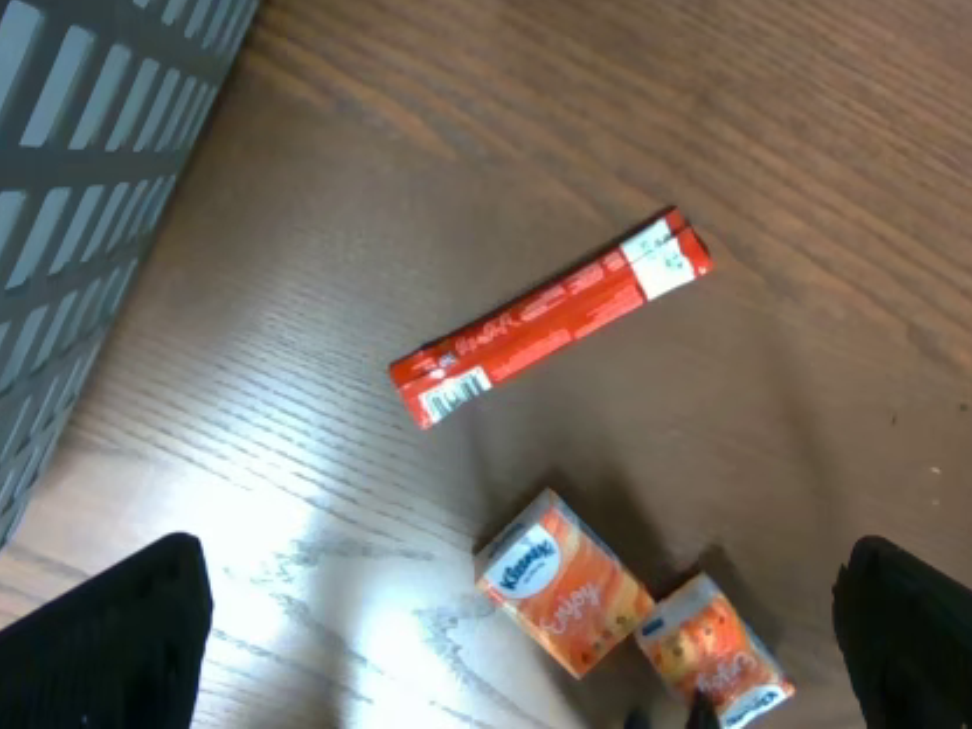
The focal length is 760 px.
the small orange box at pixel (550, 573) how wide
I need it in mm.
55 mm
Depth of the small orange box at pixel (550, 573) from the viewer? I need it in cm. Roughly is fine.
36 cm
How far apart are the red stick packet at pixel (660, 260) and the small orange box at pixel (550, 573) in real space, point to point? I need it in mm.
156 mm
